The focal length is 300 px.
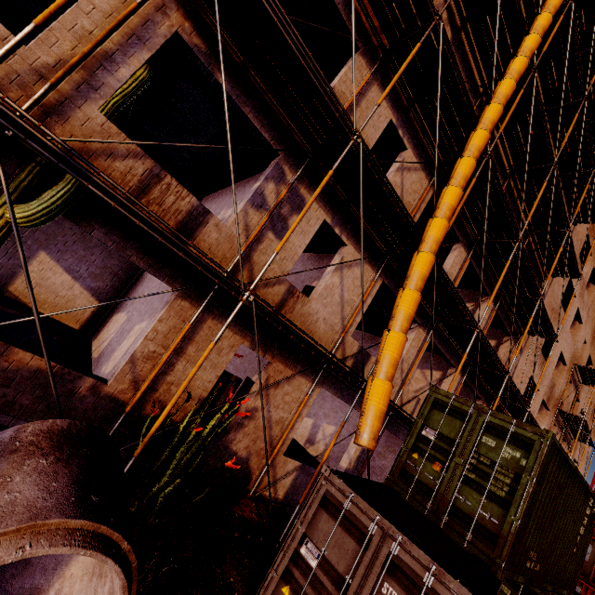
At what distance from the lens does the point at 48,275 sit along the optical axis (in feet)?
36.8

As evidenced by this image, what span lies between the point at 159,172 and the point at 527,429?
8679 millimetres

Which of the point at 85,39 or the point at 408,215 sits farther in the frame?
the point at 408,215

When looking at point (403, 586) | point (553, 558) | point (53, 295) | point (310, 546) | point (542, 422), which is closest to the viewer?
point (403, 586)

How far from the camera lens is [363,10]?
761 centimetres

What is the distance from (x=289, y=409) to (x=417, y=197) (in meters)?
8.16

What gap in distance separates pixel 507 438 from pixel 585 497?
4.17 meters

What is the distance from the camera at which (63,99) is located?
4840mm

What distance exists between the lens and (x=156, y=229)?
475 cm

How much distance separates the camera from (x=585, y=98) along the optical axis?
42.9 ft

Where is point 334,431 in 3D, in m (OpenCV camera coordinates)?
(2.01, 7.36, 16.30)

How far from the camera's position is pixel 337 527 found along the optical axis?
442cm

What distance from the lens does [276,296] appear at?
25.0 ft

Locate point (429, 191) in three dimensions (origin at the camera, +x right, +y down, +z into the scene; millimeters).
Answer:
(4681, -3788, 10586)

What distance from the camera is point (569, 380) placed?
2486cm

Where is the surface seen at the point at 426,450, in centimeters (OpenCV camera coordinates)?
(292, 347, 675)

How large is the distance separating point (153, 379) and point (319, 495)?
12.9ft

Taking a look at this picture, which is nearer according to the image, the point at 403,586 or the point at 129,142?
the point at 403,586

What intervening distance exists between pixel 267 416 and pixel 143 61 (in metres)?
8.15

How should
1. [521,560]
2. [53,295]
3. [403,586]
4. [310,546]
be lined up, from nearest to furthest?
[403,586] → [310,546] → [521,560] → [53,295]

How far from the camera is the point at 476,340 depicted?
1136 cm

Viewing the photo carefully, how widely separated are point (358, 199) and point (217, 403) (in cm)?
657

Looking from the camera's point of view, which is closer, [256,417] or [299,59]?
[299,59]
